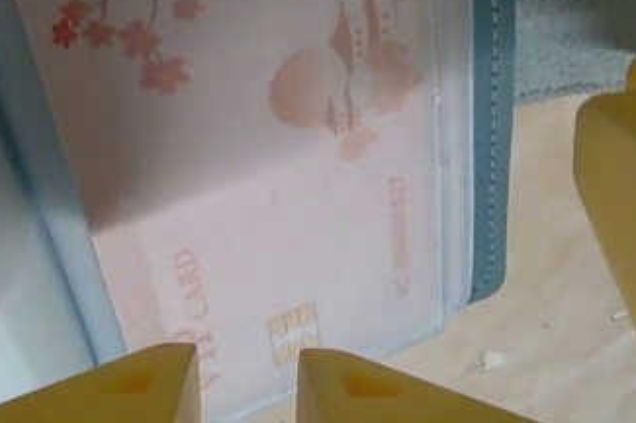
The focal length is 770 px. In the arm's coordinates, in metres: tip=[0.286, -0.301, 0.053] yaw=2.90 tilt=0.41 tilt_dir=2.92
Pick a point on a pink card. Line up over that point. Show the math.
Pink card: pixel (257, 136)
Where the gripper would land: (178, 259)
Offset right in the image ≈ 0.013 m
Offset up in the image ≈ 0.019 m
Image right, in the arm's axes = (cos(yaw), sin(yaw)) = (cos(2.90), sin(2.90)) = (-0.971, 0.239)
Image up, in the arm's axes = (-sin(yaw), cos(yaw)) = (-0.239, -0.971)
Move = offset right × image right + offset up × image up = 0.013 × (-0.971, 0.239) + 0.019 × (-0.239, -0.971) = (-0.017, -0.015) m
New position = tip + move = (0.286, -0.301) + (-0.017, -0.015) = (0.269, -0.316) m
Distance to move = √((-0.017)² + (-0.015)²) = 0.023 m
Already lined up (within 0.02 m)? 0.023 ≥ 0.02, so no
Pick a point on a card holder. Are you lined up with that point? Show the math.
Card holder: pixel (492, 18)
Where the gripper would land: (178, 259)
Offset right in the image ≈ 0.055 m
Offset up in the image ≈ 0.030 m
Image right, in the arm's axes = (cos(yaw), sin(yaw)) = (cos(2.90), sin(2.90)) = (-0.971, 0.239)
Image up, in the arm's axes = (-sin(yaw), cos(yaw)) = (-0.239, -0.971)
Move = offset right × image right + offset up × image up = 0.055 × (-0.971, 0.239) + 0.030 × (-0.239, -0.971) = (-0.061, -0.016) m
New position = tip + move = (0.286, -0.301) + (-0.061, -0.016) = (0.225, -0.317) m
Distance to move = √((-0.061)² + (-0.016)²) = 0.063 m
Lined up (within 0.02 m)? 0.063 ≥ 0.02, so no
